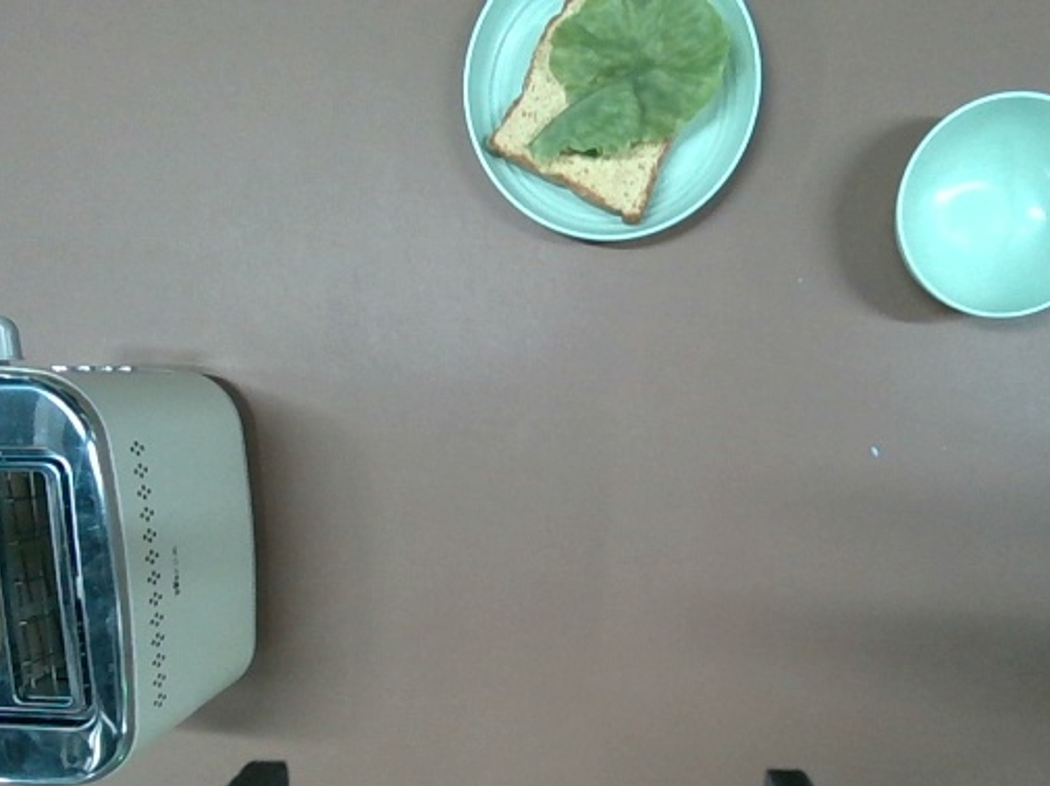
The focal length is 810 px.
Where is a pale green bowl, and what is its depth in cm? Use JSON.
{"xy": [1009, 208], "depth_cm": 53.5}
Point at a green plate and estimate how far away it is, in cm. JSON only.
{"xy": [703, 156], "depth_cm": 55.2}
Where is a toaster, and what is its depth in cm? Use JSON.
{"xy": [98, 479], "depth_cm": 45.0}
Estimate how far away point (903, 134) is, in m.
0.546
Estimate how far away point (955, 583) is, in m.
0.594
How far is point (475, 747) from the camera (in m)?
0.650
